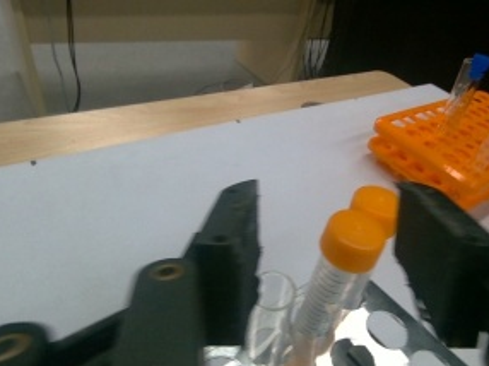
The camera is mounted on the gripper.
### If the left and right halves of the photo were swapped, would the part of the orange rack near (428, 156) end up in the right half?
no

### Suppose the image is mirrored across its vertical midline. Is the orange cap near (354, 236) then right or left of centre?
left

